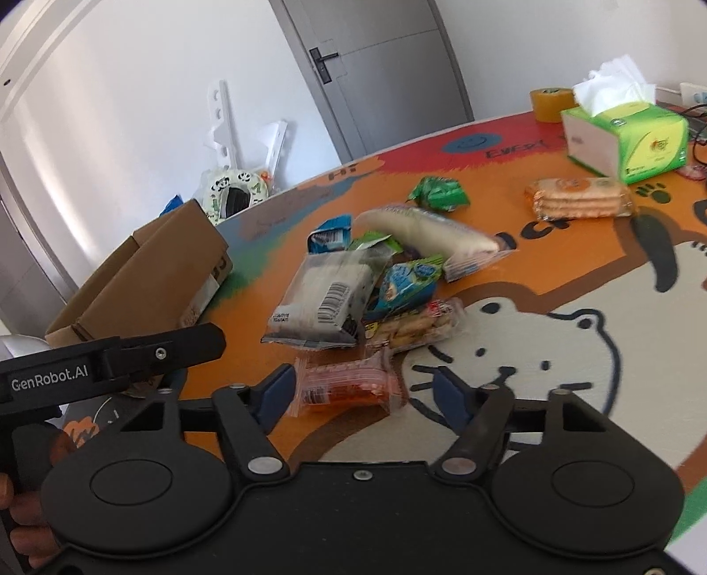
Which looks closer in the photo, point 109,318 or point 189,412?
point 189,412

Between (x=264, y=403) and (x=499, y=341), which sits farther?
(x=499, y=341)

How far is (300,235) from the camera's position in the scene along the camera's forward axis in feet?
1.29

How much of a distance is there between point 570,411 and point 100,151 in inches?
102.74

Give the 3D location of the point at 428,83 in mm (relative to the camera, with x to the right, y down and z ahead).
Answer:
(390, -1231, 1646)

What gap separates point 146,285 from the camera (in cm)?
25.2

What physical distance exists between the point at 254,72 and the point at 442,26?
1115 mm

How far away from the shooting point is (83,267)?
2056 millimetres

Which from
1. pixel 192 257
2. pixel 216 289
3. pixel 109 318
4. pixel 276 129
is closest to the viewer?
pixel 109 318

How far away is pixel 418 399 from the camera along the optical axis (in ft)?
0.55

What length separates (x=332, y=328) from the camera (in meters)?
0.18

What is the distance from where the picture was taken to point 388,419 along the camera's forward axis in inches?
6.46

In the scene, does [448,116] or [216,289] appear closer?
[216,289]

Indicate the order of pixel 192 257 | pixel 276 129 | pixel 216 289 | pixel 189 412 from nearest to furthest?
pixel 189 412 → pixel 192 257 → pixel 216 289 → pixel 276 129

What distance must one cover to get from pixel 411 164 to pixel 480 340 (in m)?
0.34

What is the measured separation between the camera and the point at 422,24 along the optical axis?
141.9 centimetres

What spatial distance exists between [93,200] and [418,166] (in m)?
2.53

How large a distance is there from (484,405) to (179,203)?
227.8 centimetres

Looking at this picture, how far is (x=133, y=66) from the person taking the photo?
1.31 metres

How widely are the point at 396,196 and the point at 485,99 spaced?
1.55 m

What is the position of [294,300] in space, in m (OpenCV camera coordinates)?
(-0.043, 0.005, 0.204)

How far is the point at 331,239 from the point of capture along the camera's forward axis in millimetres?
279

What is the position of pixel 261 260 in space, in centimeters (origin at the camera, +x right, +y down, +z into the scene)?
(-12.0, -3.7, 37.9)
